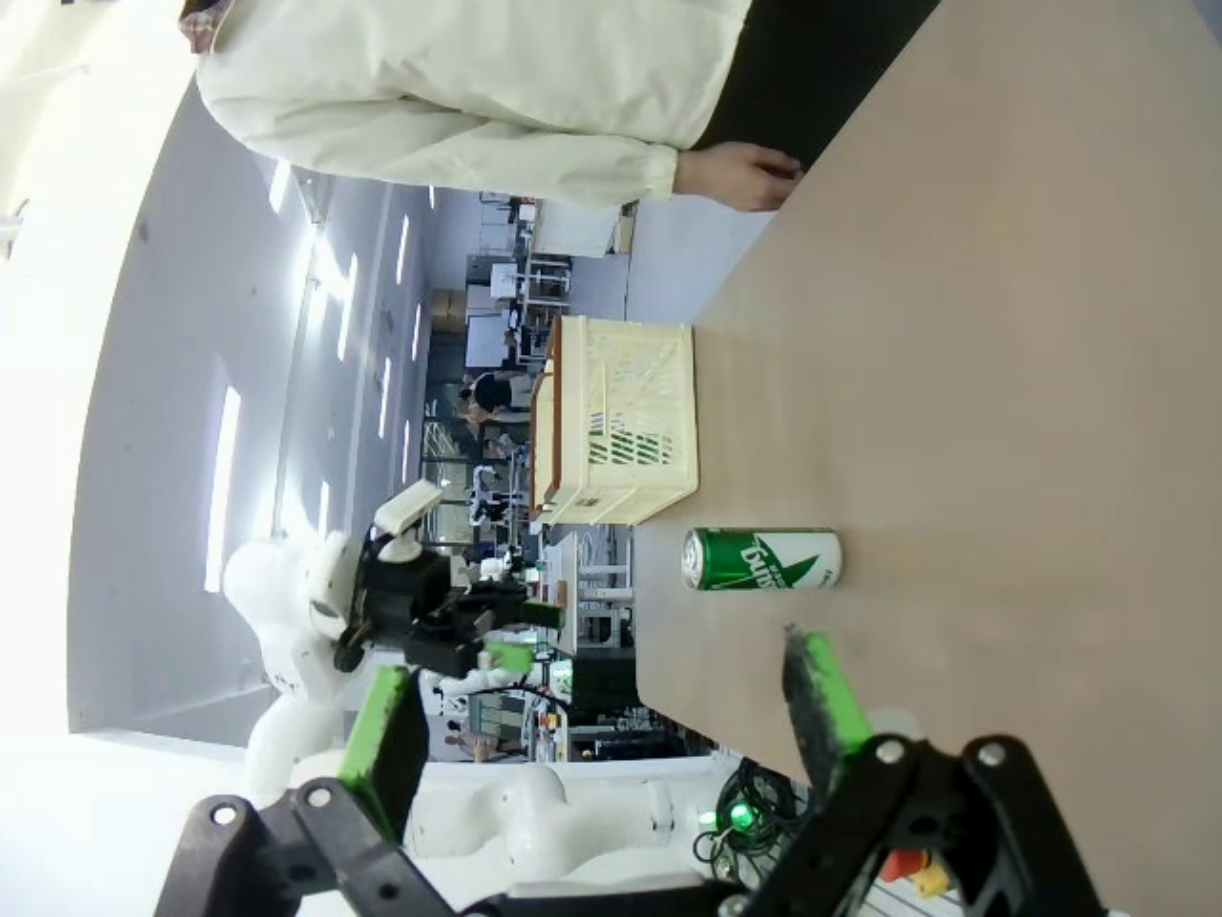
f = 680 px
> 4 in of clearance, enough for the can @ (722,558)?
yes
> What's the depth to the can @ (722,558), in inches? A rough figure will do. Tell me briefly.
The camera sees the can @ (722,558) at a depth of 22 in.
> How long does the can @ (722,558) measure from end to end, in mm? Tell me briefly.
Based on the photo, the length of the can @ (722,558) is estimated at 140 mm.
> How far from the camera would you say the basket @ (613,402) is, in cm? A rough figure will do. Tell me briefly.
The distance from the camera to the basket @ (613,402) is 95 cm.
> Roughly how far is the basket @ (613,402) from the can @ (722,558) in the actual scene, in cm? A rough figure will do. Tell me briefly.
The vector from the basket @ (613,402) to the can @ (722,558) has a length of 44 cm.
